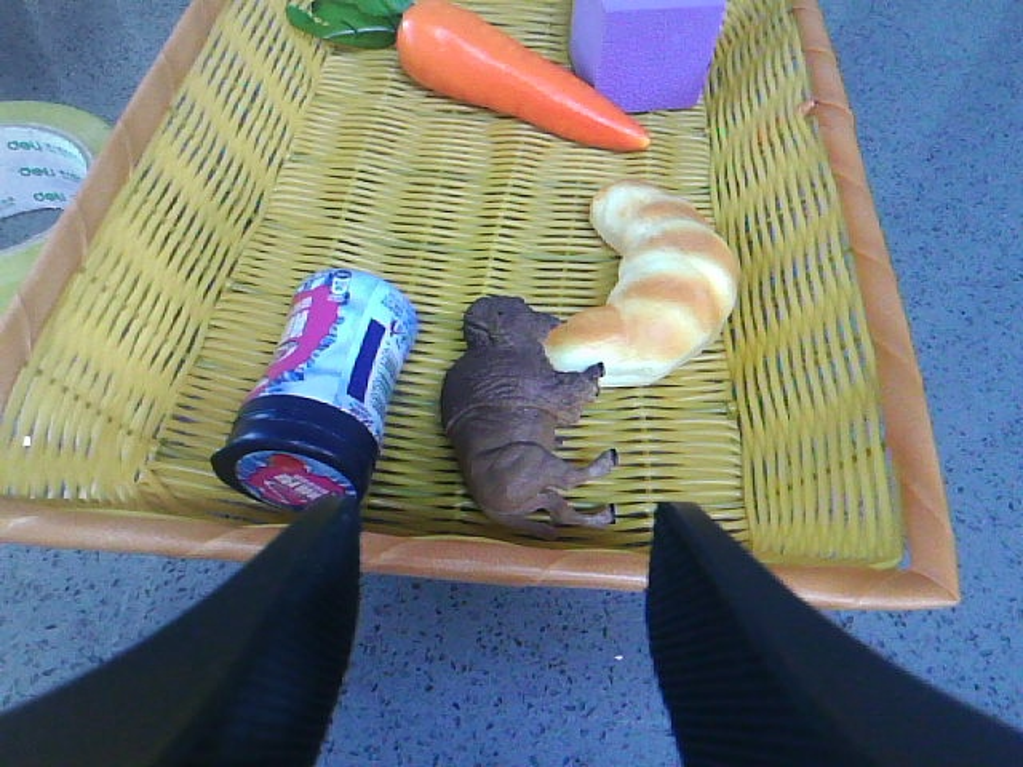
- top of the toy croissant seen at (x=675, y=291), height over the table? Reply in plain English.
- It reaches 2.0 in.
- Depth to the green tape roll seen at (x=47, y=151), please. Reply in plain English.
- Maybe 13.6 in.
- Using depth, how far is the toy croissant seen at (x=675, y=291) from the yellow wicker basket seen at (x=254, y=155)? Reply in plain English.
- They're about 8.0 in apart.
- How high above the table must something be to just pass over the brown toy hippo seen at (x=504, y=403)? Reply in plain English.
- Its top is 1.8 in up.
